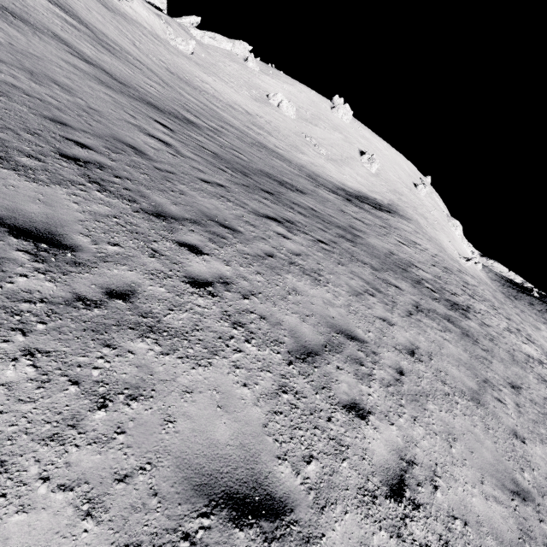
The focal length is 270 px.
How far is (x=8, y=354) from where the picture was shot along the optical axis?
96.3 inches

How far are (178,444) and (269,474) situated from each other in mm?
1039

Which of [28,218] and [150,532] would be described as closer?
[150,532]

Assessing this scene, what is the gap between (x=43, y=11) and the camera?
17156mm

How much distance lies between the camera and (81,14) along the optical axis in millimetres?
24781

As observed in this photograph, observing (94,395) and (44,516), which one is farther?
(94,395)

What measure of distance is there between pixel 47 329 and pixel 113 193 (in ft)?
11.8

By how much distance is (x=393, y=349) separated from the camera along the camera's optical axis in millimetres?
6801

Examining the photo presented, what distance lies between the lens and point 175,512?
2.24 metres

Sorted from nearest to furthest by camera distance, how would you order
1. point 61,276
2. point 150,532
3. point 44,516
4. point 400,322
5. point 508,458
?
point 44,516
point 150,532
point 61,276
point 508,458
point 400,322

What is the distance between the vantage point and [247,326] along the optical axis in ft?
14.7

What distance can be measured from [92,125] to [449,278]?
23.5 metres

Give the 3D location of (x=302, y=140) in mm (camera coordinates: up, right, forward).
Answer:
(26058, 5781, 53625)

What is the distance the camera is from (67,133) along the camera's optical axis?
6.64 m

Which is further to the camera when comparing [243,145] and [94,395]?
[243,145]

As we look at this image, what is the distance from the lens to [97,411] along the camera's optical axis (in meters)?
2.47

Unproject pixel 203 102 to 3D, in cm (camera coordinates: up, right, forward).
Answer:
(2087, -848, 3331)

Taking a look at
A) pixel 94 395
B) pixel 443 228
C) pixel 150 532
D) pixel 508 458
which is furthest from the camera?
pixel 443 228

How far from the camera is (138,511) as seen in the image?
6.97 ft

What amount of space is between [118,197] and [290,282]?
406cm

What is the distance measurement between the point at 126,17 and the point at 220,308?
5496 centimetres

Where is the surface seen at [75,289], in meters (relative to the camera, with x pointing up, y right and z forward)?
(-0.19, -2.41, 3.33)

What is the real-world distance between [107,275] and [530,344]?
27.0 meters
